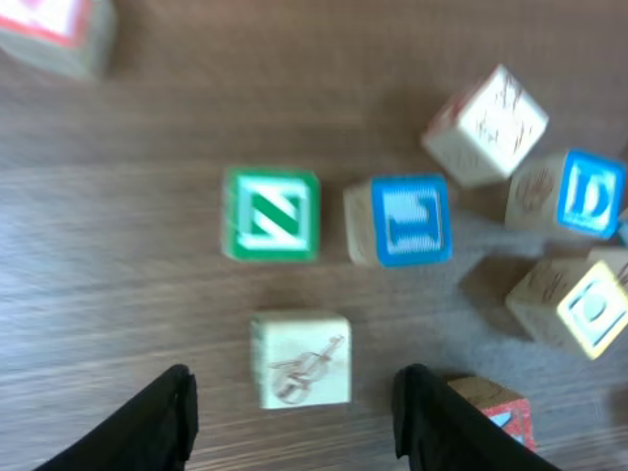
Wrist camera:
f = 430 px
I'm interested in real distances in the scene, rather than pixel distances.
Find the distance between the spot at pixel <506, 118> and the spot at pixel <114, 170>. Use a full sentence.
From the spot at pixel <506, 118> to the spot at pixel <114, 170> it is 15.5 centimeters.
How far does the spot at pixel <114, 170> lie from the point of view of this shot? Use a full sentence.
Measured from the camera, the spot at pixel <114, 170> is 16.3 centimeters away.
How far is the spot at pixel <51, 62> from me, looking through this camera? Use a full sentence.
The distance from the camera to the spot at pixel <51, 62> is 14.9 centimeters.
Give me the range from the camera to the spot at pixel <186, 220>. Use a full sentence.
From where the picture was taken, the spot at pixel <186, 220> is about 16.9 centimeters away.
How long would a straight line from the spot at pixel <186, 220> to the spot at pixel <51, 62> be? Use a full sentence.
The distance from the spot at pixel <186, 220> to the spot at pixel <51, 62> is 7.4 centimeters.
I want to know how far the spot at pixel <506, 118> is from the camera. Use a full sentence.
The depth at the spot at pixel <506, 118> is 16.8 centimeters.
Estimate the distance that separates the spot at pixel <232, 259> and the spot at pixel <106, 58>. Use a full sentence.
A string stretched from the spot at pixel <232, 259> to the spot at pixel <106, 58> would measure 9.3 centimeters.
